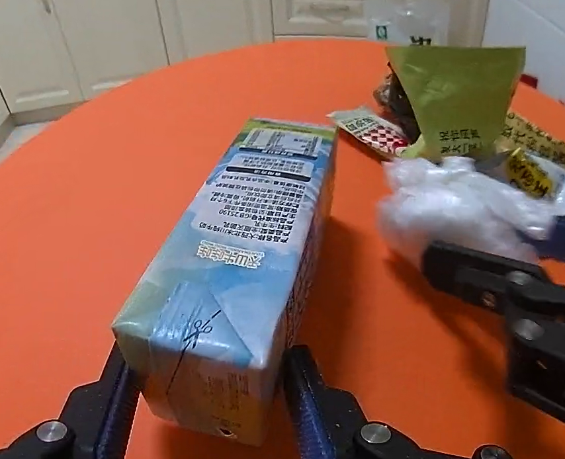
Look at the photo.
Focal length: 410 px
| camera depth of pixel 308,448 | 0.09m |
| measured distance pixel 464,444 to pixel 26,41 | 1.80m |
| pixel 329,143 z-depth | 0.15m |
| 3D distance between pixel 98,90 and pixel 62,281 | 1.62m |
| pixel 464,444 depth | 0.13m |
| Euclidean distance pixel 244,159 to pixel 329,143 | 0.03m |
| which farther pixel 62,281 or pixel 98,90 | Pixel 98,90 |
